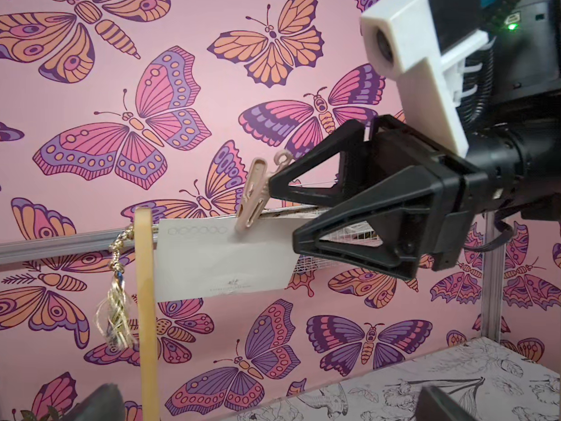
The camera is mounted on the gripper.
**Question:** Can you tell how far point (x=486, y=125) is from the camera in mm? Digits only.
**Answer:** 219

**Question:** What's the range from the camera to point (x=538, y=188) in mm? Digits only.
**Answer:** 207

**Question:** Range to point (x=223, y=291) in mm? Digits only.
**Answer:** 264

